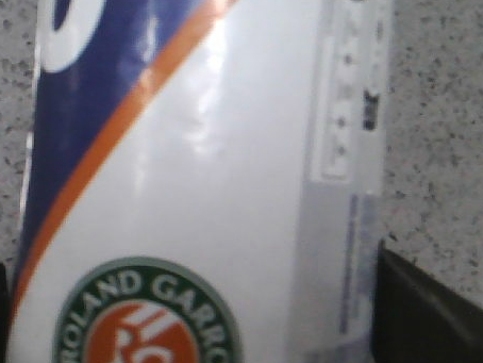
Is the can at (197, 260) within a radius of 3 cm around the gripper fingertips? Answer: no
